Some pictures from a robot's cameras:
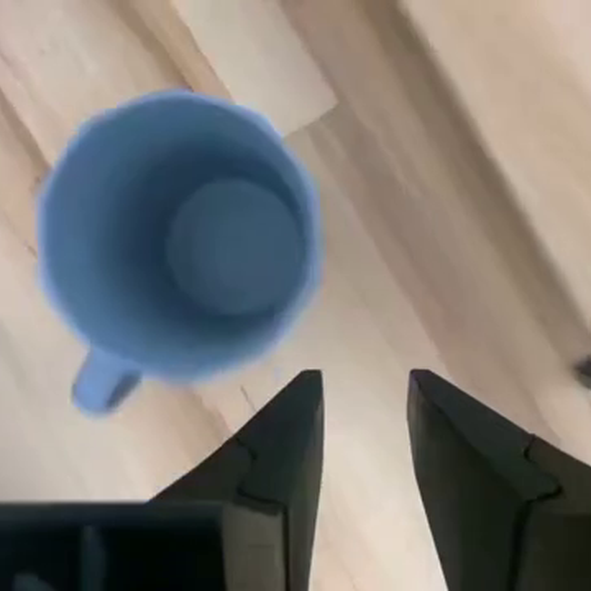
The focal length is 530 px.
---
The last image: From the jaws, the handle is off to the left as seen in the photo.
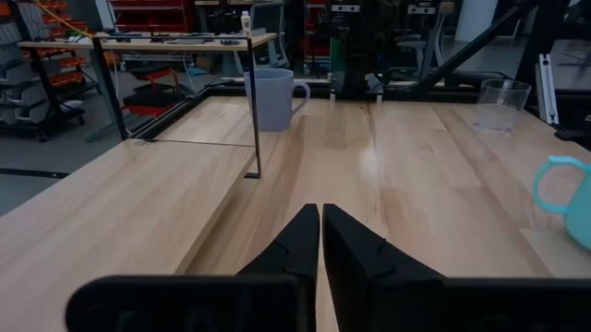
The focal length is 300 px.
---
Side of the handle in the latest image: right.
